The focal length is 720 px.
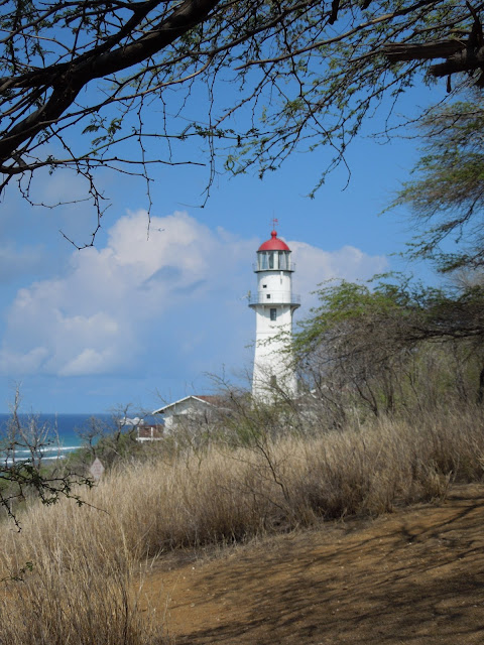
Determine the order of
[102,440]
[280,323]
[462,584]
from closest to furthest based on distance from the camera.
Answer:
[462,584], [102,440], [280,323]

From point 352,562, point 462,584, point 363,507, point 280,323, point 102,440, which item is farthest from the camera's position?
point 280,323

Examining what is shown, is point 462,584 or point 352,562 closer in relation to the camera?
point 462,584

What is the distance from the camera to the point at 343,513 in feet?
26.5

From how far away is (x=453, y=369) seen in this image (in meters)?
14.5

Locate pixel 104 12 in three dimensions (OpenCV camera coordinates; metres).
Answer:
(-0.72, -1.62, 3.78)

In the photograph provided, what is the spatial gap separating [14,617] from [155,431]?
11.5 meters

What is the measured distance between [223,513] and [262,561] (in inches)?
47.3

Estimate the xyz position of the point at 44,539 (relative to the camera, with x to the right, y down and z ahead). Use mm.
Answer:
(-2035, 2243, 7465)

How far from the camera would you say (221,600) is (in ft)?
19.6

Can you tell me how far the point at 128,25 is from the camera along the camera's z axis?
3.46m

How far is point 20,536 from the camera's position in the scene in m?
7.41

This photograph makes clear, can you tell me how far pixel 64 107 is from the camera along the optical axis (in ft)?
11.4

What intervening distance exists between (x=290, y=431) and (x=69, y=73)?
9.16 meters

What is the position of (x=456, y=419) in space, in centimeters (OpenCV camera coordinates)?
(276, 126, 933)

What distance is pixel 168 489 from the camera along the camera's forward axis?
27.7 feet

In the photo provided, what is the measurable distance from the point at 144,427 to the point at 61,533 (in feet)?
39.9

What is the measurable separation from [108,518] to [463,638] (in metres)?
4.34

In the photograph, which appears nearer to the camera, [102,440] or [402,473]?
[402,473]

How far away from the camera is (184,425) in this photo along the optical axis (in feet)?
41.0

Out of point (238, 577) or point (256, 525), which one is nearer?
point (238, 577)

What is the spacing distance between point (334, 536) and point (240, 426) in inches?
186

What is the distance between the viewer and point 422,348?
13.3m
